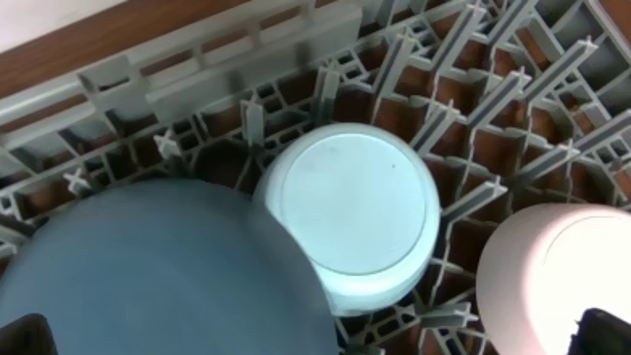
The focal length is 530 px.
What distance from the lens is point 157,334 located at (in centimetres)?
23.7

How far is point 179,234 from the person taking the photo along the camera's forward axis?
0.251 m

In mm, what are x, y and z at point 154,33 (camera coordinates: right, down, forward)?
(-132, -118, 422)

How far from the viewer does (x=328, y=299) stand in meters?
0.283

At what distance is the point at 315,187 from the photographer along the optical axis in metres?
0.293

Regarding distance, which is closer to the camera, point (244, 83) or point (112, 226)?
point (112, 226)

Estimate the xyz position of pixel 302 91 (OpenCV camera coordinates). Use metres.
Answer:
(-0.010, -0.067, 0.406)

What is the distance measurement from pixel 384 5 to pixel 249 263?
0.233m

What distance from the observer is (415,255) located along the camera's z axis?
28.8 centimetres

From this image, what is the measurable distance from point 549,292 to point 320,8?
22.6 cm

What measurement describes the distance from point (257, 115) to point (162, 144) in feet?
0.200

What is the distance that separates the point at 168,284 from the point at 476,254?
0.221 meters

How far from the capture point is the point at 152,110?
355 mm

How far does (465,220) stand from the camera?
37.1cm

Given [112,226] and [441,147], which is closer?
[112,226]

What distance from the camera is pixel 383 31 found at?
40.5 cm

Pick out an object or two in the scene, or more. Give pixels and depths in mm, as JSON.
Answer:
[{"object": "dark-blue dish", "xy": [165, 333], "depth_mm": 237}, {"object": "grey rack", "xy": [196, 58], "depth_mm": 334}]

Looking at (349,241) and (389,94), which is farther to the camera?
(389,94)
